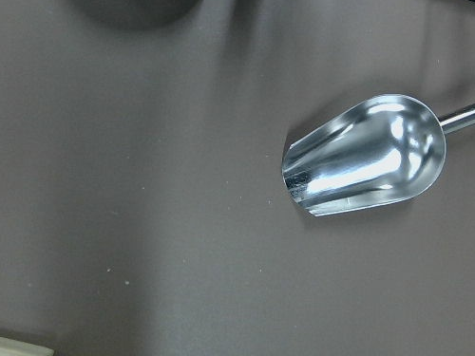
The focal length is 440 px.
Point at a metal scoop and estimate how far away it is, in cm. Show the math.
Position in the image: (379, 154)
Opposite edges: (397, 95), (421, 192)
Span in pixels = sqrt((421 - 397)**2 + (192 - 95)**2) = 100 px
Physical span ~ 9.1 cm
Depth = focal length * physical span / span in pixels = 440 * 9.1 / 100 = 40.0 cm
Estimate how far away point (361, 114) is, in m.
0.404
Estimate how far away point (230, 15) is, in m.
0.418
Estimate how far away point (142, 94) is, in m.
0.398
